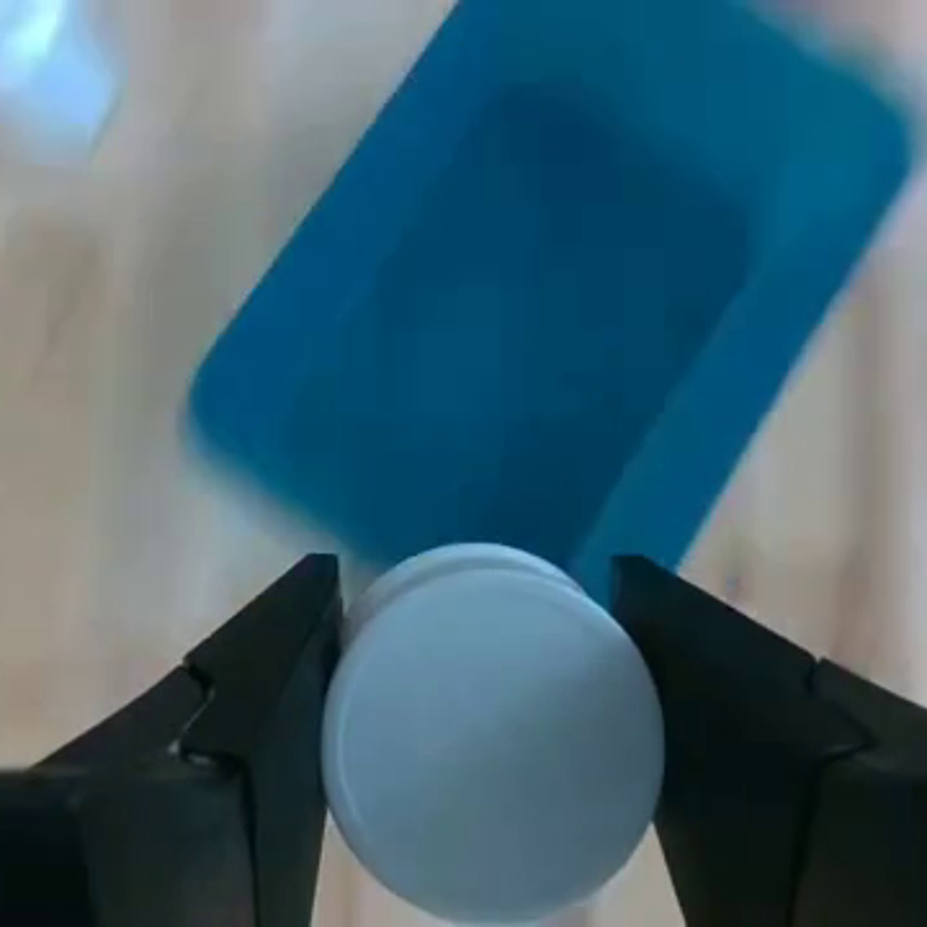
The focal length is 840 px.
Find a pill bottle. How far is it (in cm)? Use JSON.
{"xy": [493, 730], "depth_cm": 8.0}
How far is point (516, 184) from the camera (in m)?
0.285
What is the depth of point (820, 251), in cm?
22.7
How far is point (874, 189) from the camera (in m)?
0.222
